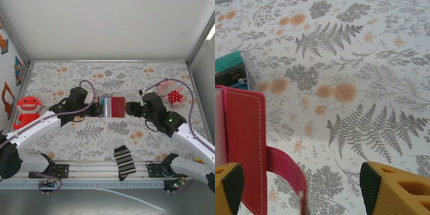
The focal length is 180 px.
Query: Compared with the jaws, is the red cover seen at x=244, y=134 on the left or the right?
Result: left
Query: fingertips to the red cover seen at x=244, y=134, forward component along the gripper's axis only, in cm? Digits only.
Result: 4.9
